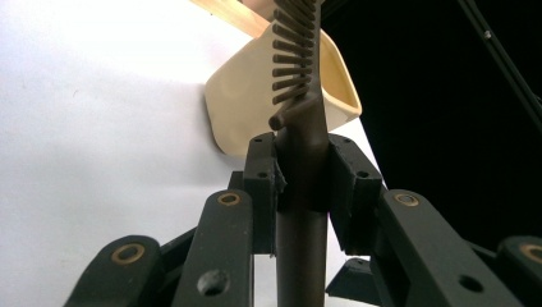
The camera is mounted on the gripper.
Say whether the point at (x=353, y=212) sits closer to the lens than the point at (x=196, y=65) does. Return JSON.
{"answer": true}

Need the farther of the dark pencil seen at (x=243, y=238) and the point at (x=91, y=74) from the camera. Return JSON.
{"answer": null}

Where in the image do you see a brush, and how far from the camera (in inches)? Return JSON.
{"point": [302, 140], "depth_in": 3.7}

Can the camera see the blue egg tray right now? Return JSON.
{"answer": false}

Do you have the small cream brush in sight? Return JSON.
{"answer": false}

